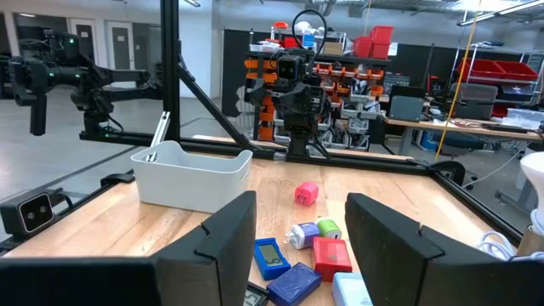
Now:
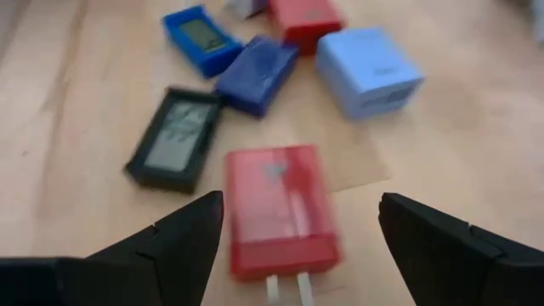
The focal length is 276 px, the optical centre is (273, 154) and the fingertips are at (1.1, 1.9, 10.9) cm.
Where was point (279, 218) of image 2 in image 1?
out of view
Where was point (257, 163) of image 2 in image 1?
out of view
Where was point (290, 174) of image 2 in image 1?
out of view
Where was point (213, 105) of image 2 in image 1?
[264, 297]
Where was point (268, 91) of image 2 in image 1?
[296, 297]
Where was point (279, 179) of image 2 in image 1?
out of view
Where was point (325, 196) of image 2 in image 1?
out of view
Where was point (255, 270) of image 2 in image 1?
out of view
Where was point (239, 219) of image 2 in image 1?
out of view
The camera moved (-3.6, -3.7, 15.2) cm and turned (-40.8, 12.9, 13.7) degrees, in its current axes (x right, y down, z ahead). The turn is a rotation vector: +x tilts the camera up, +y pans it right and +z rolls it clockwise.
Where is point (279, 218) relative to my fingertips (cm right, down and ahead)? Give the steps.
In image 1: out of view, so can't triangulate
Depth by eye ≈ 11.9 cm
Right of the camera = (x − centre x) × depth ÷ focal length = (279 − 273) × 11.9 ÷ 276 = 0.3 cm
Down from the camera = (y − centre y) × depth ÷ focal length = (218 − 154) × 11.9 ÷ 276 = 2.8 cm
From the fingertips = (right, down, depth) − fingertips = (0.3, 2.8, 11.9) − (1.1, 1.9, 10.9) = (-0.8, 0.9, 1.0) cm
Between the fingers? maybe
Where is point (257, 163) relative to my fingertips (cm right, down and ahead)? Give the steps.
In image 1: out of view, so can't triangulate
Depth by eye ≈ 13.3 cm
Right of the camera = (x − centre x) × depth ÷ focal length = (257 − 273) × 13.3 ÷ 276 = -0.8 cm
Down from the camera = (y − centre y) × depth ÷ focal length = (163 − 154) × 13.3 ÷ 276 = 0.4 cm
From the fingertips = (right, down, depth) − fingertips = (-0.8, 0.4, 13.3) − (1.1, 1.9, 10.9) = (-1.9, -1.5, 2.4) cm
Between the fingers? no
